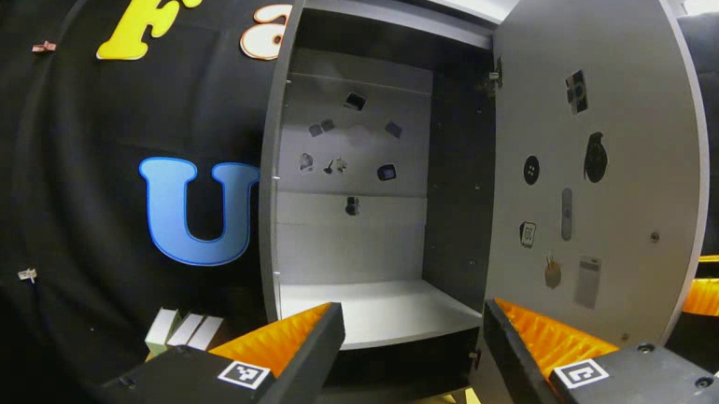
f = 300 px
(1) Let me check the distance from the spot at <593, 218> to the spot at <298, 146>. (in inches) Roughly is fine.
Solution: Roughly 23 inches.
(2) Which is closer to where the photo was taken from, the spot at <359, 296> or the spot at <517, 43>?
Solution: The spot at <517, 43>.
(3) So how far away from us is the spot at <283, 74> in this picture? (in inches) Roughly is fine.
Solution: Roughly 14 inches.
